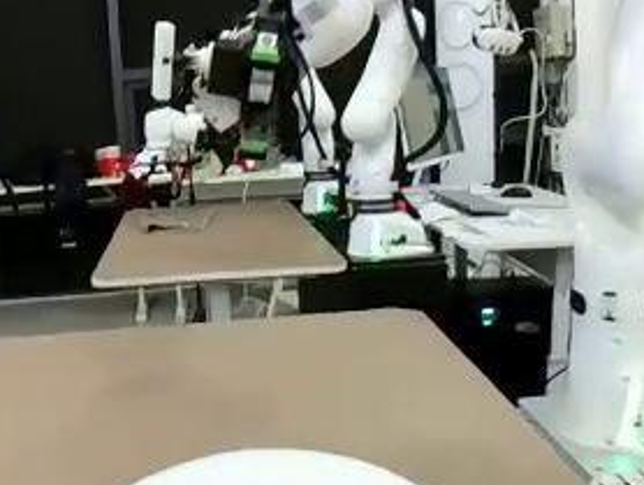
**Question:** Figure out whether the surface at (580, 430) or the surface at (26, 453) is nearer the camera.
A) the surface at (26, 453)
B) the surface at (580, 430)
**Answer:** A)

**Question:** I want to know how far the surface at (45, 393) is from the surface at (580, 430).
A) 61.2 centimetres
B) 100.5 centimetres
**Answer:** A)

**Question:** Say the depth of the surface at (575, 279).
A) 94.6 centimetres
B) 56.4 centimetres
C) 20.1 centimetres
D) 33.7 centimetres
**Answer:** A)

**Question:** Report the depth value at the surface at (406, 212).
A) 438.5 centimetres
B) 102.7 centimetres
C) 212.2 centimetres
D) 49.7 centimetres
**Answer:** C)

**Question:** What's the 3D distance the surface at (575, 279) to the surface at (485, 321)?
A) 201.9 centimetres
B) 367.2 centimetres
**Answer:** A)

